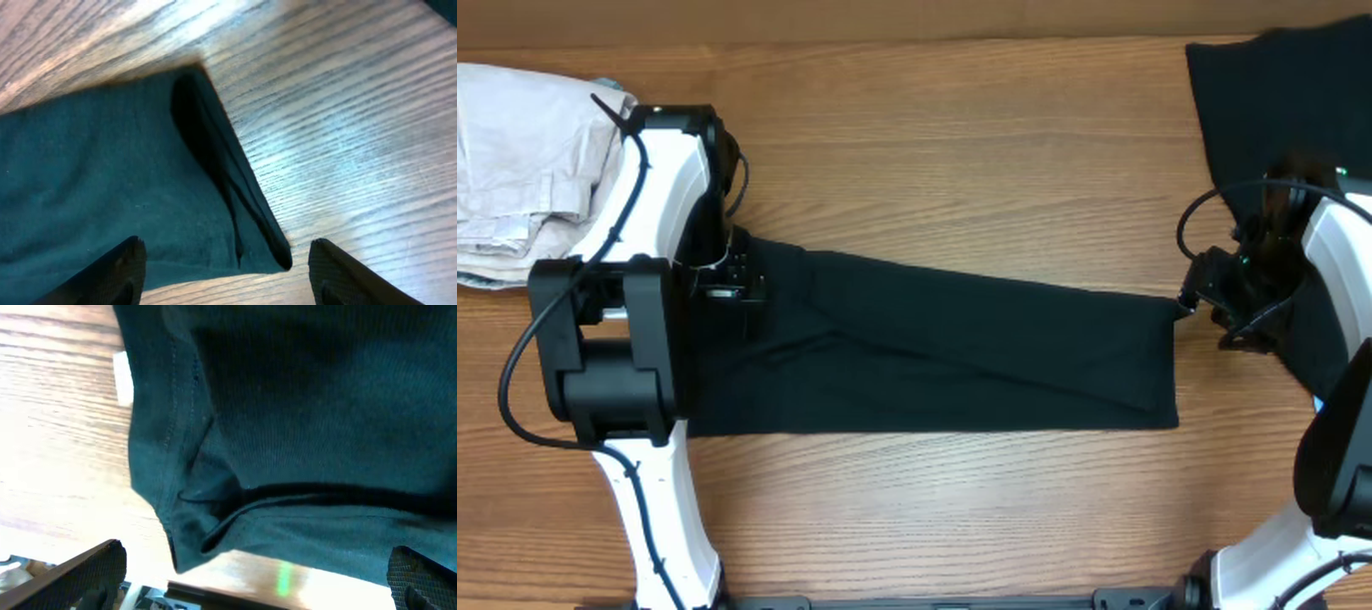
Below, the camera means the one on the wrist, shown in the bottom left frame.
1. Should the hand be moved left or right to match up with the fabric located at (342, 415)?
right
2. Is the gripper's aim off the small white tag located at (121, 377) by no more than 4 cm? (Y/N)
N
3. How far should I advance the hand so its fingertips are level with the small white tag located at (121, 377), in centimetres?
4.5
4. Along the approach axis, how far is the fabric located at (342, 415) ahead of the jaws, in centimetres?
2.6
